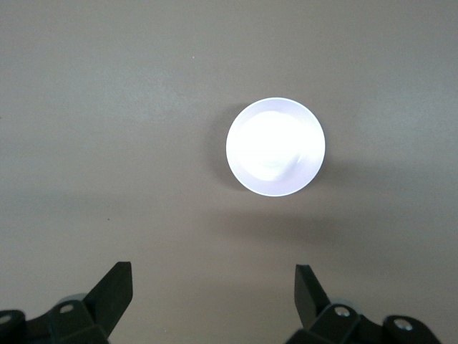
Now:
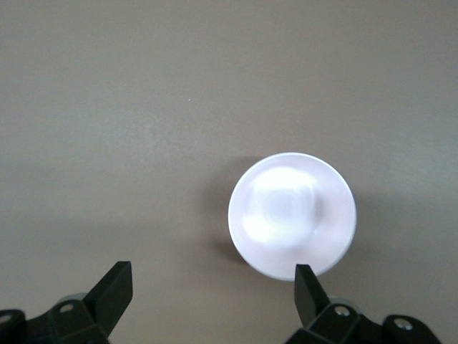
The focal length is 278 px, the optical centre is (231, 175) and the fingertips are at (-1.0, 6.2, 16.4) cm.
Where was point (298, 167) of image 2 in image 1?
[282, 111]
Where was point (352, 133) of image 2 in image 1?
[329, 82]
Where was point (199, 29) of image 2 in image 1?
out of view
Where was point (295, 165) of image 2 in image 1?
[280, 110]
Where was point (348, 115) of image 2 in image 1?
[325, 67]
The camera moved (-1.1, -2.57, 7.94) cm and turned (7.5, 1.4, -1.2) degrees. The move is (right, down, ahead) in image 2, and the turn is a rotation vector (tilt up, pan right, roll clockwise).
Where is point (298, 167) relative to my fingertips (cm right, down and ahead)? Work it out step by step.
In image 1: (282, 111)
Lens distortion: small
Corrected for the turn = (282, 111) rotated by (-7.5, -1.4, 1.2) degrees = (275, 150)
Shift in x = 275 - 298 = -23 px
Pixels from centre = 275 - 231 = 44 px
Depth = (focal length * move right - pixels from centre * move ahead) / shift = (278 * (-1.1) - 44 * 7.94) / (-23) = (-305.8 - 349.36) / (-23) = -655.16 / (-23) = 28.5 cm
Right of the camera = (x - centre x) * depth / focal length = (298 - 231) * 28.5 / 278 = 6.9 cm
Down from the camera = (y - centre y) * depth / focal length = (167 - 175) * 28.5 / 278 = -0.8 cm
From the fingertips = (right, down, depth) - fingertips = (6.9, -0.8, 28.5) - (-1.0, 6.2, 16.4) = (7.9, -7.0, 12.1) cm
Between the fingers? no
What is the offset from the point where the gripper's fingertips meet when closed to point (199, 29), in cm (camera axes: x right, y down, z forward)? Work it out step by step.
In image 1: out of view, so can't triangulate
Depth by eye: about 30.2 cm
Right of the camera = (x - centre x) * depth / focal length = (199 - 231) * 30.2 / 278 = -3.5 cm
Down from the camera = (y - centre y) * depth / focal length = (29 - 175) * 30.2 / 278 = -15.9 cm
From the fingertips = (right, down, depth) - fingertips = (-3.5, -15.9, 30.2) - (-1.0, 6.2, 16.4) = (-2.5, -22.1, 13.8) cm
Between the fingers? no
